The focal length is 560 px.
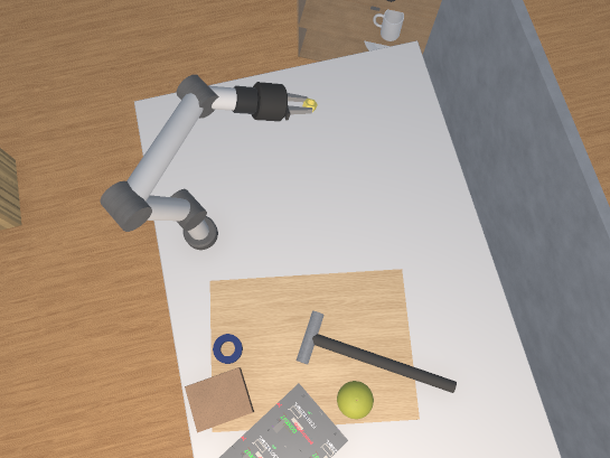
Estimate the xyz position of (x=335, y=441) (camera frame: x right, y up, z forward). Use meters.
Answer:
(0.060, -0.426, 1.144)

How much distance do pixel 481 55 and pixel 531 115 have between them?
0.698 ft

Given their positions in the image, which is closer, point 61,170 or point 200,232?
point 200,232

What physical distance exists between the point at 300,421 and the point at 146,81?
165.3 centimetres

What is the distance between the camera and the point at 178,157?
1.341 meters

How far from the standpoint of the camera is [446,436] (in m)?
1.175

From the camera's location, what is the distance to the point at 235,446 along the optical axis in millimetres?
1141

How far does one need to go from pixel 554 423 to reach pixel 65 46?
7.364 feet

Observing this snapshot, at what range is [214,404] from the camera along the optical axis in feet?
3.787

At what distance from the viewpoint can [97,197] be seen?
2.165 m

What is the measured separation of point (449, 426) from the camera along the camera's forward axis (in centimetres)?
118.0

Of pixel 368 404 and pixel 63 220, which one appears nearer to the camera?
pixel 368 404

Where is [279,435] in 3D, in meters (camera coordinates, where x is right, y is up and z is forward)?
(-0.052, -0.415, 1.147)

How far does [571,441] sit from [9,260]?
191.7 cm

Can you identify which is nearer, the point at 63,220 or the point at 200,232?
the point at 200,232

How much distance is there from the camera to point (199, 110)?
1048 mm

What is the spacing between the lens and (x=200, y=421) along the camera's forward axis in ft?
3.758
